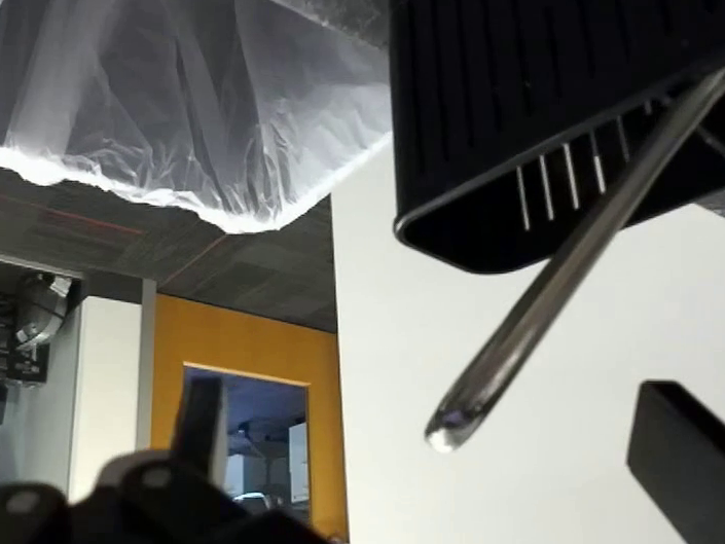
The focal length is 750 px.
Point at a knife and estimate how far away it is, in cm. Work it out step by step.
Pixel: (575, 256)
Endpoints: (435, 448), (709, 74)
Span in the image = √((709 − 435)² + (448 − 74)²) = 464 px
Physical span ≈ 11.4 cm
Distance from the camera = focal length × physical span / span in the image = 750 × 11.4 / 464 = 18.4 cm
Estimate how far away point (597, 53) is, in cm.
20.4
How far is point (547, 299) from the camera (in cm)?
17.6
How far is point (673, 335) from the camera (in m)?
0.68
